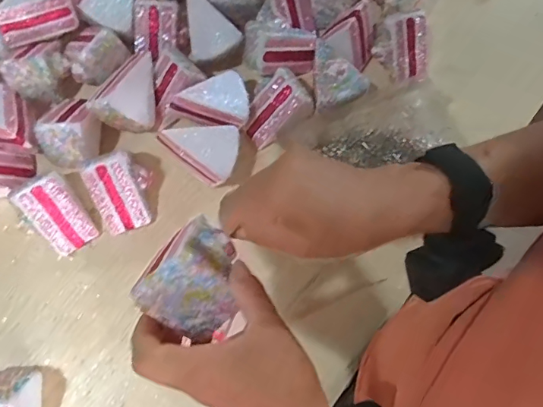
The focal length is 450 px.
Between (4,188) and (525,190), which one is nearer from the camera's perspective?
(525,190)

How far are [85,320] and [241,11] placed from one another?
428 mm

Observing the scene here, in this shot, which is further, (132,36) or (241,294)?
(132,36)

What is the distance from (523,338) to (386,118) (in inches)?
15.75

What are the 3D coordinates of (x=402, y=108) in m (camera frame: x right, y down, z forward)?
(0.177, -0.129, 0.613)

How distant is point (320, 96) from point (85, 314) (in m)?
0.377

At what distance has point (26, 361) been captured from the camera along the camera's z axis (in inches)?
19.74

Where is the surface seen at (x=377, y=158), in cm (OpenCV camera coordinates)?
(13.4, -5.7, 57.6)

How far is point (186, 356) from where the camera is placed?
0.906 feet

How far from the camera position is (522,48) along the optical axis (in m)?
0.682

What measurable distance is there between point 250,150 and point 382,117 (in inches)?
7.38

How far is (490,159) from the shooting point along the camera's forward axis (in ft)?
1.006

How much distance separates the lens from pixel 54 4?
1.821 ft

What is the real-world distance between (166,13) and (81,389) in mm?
452

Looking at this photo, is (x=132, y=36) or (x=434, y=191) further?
(x=132, y=36)

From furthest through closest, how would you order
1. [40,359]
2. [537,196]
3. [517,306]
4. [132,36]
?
[132,36] > [40,359] > [537,196] > [517,306]

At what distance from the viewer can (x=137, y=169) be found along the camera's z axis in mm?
526

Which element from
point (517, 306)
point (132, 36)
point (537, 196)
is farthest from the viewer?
point (132, 36)

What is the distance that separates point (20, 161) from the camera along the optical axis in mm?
538

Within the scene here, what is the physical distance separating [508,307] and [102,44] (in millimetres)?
502

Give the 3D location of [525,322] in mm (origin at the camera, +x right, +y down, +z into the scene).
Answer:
(149, 69, 265)

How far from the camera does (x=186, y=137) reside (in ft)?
1.656

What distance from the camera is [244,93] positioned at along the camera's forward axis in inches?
21.59
